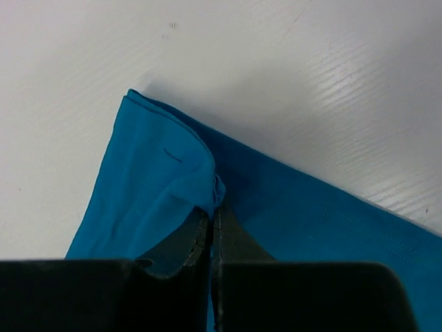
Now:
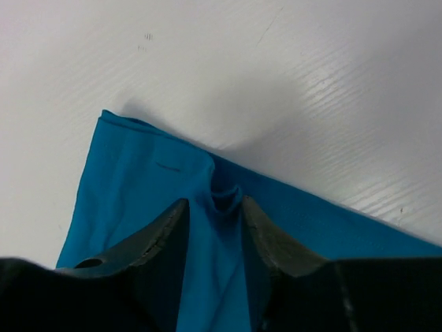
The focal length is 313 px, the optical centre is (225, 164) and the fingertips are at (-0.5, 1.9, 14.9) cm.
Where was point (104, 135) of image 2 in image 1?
[127, 114]
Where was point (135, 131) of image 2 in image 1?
[156, 114]
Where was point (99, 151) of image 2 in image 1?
[121, 130]
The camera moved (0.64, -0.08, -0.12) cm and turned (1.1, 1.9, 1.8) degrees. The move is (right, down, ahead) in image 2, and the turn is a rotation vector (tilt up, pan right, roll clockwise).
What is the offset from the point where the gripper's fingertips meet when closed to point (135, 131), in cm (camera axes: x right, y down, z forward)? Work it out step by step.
Match in image 1: (156, 114)
Lens distortion: small
With the camera's turn undone = (156, 114) rotated by (-1.1, -1.9, -1.8) degrees = (144, 122)
Disparity in x = 144 - 135 = 9 px, too small to triangulate
Depth ≈ 19.4 cm
Right of the camera = (x - centre x) · depth / focal length = (135 - 225) · 19.4 / 313 = -5.6 cm
Down from the camera = (y - centre y) · depth / focal length = (131 - 164) · 19.4 / 313 = -2.0 cm
Offset = (right, down, depth) - fingertips = (-5.6, -2.0, 19.4) - (-0.5, 1.9, 14.9) = (-5.1, -3.9, 4.5) cm
If I closed now, would that point be between the fingertips? no
